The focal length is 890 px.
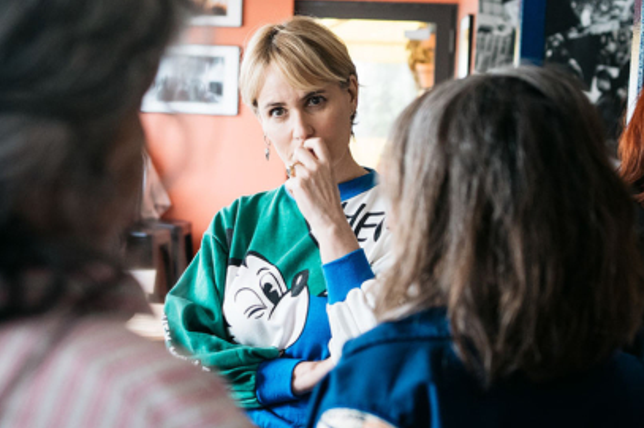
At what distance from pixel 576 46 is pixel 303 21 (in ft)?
13.3

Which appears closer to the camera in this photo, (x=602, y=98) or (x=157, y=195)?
(x=602, y=98)

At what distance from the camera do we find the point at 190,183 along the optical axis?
7091 millimetres

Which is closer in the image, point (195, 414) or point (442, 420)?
point (195, 414)

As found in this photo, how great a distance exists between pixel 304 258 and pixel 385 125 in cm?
557

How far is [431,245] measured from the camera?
38.3 inches

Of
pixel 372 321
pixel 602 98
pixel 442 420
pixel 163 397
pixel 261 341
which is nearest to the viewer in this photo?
pixel 163 397

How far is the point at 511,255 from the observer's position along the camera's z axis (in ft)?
3.05

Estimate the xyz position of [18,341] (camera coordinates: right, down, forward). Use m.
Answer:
(-0.18, 0.08, 0.54)

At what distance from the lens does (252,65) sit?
1.81 m

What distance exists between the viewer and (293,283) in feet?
5.34

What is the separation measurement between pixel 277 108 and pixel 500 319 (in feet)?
3.21

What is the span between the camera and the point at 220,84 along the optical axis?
23.1 feet

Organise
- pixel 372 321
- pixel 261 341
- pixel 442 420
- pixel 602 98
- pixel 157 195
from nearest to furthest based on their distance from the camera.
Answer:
pixel 442 420
pixel 372 321
pixel 261 341
pixel 602 98
pixel 157 195

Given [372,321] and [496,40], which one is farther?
[496,40]

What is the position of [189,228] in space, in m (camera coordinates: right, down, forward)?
(-1.04, 0.11, 6.95)

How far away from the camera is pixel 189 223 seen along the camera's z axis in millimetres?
6996

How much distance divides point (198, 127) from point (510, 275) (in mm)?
6119

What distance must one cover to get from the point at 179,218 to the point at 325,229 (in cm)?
567

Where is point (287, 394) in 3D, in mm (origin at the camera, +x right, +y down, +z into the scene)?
(-59, 304, 1515)

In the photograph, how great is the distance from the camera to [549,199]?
3.08 ft

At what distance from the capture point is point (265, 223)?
1.68m

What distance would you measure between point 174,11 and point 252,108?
126cm
